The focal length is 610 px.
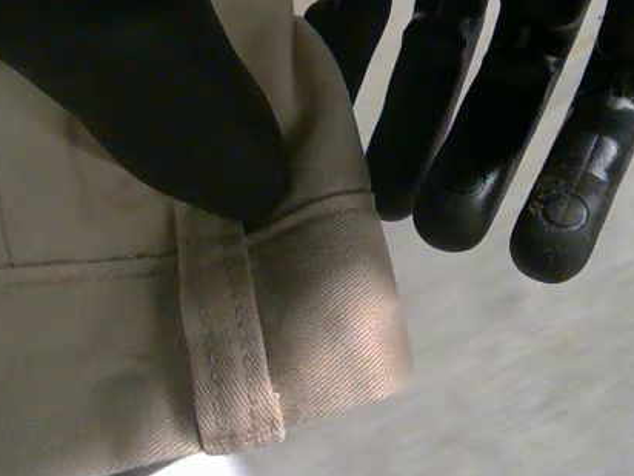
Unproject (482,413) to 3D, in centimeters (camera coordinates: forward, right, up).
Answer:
(71.9, 20.2, -21.5)

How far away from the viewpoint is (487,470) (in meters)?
0.706

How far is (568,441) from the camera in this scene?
67.5 cm

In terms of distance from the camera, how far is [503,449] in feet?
2.305

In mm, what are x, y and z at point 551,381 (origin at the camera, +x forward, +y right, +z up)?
(694, 279, -170)

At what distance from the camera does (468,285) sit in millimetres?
754

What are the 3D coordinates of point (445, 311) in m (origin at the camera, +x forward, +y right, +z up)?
(0.759, 0.164, -0.094)

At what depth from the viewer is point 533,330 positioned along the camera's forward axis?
71.2 centimetres

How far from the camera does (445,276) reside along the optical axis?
76.8 centimetres

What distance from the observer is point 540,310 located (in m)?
0.713

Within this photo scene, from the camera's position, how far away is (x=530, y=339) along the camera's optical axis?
0.712 meters

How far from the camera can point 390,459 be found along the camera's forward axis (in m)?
0.754
